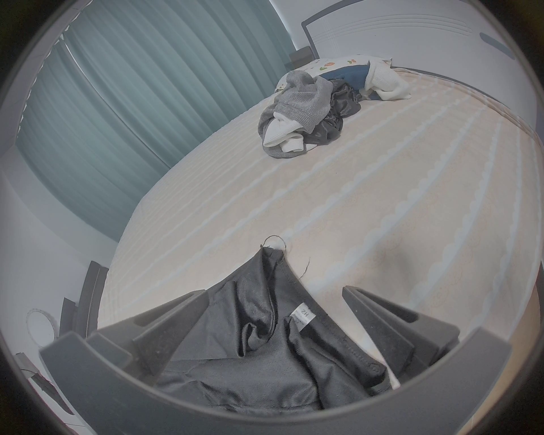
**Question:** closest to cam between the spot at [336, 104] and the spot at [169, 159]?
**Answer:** Should be the spot at [336, 104].

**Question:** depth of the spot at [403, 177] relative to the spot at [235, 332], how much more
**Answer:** 2.8 cm.

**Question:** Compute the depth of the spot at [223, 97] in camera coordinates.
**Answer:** Roughly 106.8 cm from the viewpoint.

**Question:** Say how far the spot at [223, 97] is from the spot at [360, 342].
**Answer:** Best guess: 162.6 cm.

